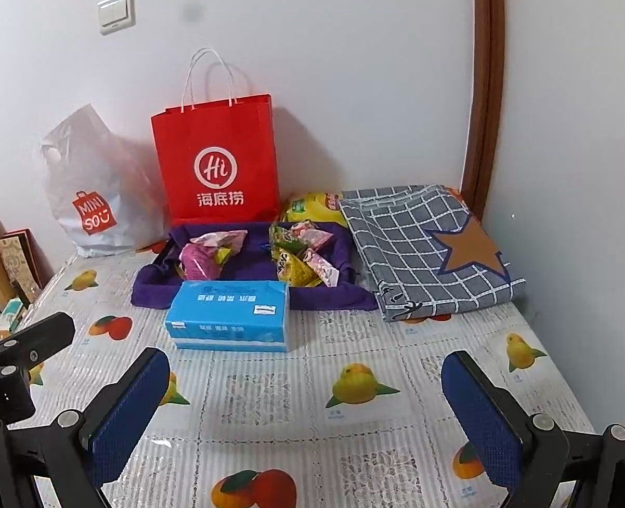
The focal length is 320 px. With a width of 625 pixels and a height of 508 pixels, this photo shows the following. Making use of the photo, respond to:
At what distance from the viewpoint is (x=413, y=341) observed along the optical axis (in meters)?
0.409

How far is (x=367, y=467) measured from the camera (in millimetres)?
266

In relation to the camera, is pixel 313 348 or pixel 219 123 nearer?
pixel 313 348

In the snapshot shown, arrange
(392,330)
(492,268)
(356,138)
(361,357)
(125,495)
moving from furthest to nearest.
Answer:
(356,138)
(492,268)
(392,330)
(361,357)
(125,495)

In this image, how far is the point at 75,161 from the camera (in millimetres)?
454

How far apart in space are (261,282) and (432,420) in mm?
281

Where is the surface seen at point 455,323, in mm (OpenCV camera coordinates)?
(210, 101, 432)

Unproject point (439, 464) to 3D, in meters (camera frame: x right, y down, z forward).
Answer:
(0.132, 0.215, 0.259)

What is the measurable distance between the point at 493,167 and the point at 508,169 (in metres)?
0.060

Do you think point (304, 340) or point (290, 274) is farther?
point (290, 274)

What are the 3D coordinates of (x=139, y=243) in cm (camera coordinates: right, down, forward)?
(-36.8, -2.4, 61.2)

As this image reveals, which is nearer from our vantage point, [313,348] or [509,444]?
[509,444]

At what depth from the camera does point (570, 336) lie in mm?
417

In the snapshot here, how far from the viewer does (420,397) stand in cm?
33.2

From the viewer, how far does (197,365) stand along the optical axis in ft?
1.245

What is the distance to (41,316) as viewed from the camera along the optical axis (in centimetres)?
43.2

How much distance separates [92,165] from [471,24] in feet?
2.762

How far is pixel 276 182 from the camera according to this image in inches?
23.38

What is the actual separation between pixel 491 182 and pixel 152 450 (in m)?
0.820

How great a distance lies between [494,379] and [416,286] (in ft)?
0.598

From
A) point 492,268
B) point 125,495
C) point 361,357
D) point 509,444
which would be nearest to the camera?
point 509,444

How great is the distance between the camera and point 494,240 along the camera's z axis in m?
0.681

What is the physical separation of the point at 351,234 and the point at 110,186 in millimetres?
476
